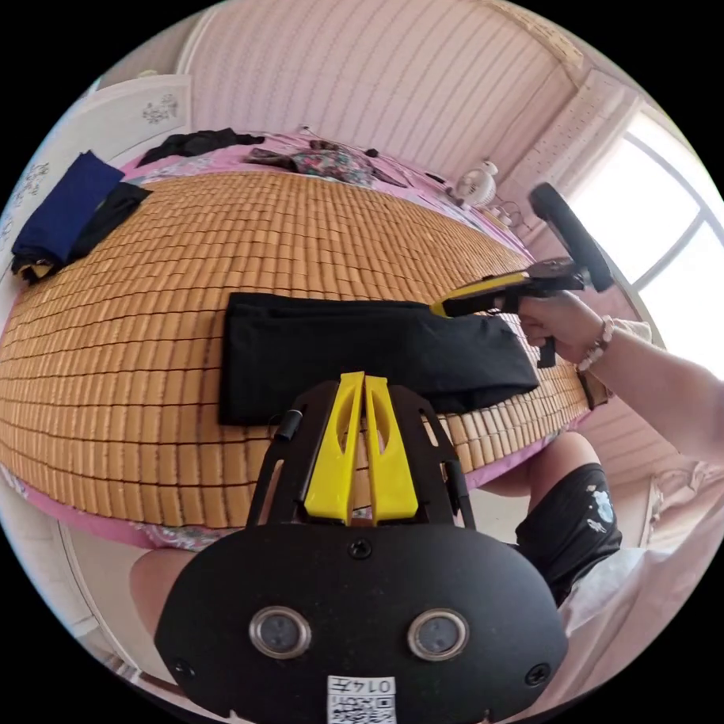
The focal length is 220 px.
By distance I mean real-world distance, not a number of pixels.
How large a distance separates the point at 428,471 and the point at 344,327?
23.0 cm

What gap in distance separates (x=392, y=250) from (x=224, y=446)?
1.515ft

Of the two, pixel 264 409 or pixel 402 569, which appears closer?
pixel 402 569

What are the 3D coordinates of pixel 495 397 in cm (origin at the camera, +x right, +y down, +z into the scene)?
(21.7, 5.5, 32.0)

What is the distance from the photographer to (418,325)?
0.325 m

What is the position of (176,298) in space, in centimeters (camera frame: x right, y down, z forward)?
(-24.8, -8.8, 23.0)

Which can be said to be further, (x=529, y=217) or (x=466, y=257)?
(x=529, y=217)

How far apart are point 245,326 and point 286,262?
150mm

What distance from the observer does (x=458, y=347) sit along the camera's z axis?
0.336m

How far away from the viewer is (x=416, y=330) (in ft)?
1.047

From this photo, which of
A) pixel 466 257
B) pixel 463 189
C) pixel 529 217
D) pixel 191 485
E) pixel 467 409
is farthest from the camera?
pixel 529 217

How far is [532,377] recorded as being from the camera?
0.384m

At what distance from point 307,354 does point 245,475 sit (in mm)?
141

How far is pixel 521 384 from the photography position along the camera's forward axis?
0.355m

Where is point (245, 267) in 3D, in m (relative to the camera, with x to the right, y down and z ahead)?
(-0.175, -0.143, 0.295)

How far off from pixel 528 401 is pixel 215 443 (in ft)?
1.642

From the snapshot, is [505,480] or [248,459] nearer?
[248,459]

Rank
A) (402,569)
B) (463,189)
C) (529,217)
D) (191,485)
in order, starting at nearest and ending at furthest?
(402,569), (191,485), (463,189), (529,217)

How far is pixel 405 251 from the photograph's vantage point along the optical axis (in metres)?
0.466

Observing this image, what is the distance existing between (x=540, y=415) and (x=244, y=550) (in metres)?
0.507

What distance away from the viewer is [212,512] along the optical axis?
146mm

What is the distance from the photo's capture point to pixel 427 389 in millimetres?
274

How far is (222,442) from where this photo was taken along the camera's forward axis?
0.587 feet
